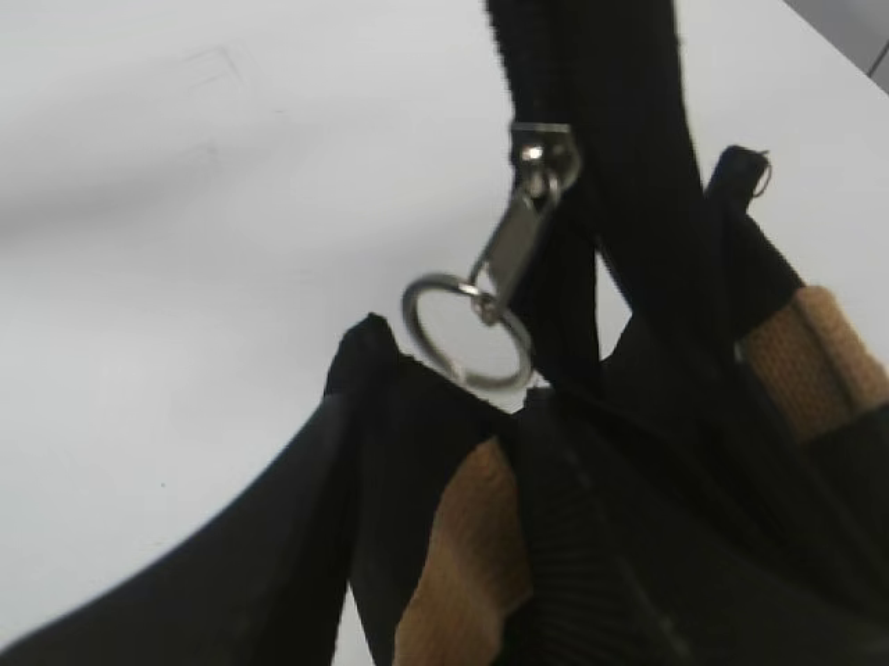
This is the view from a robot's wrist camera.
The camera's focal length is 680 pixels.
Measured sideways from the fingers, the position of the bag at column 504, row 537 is 0.010 metres to the right.
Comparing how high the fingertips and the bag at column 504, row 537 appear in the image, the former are higher.
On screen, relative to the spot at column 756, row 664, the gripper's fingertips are higher.
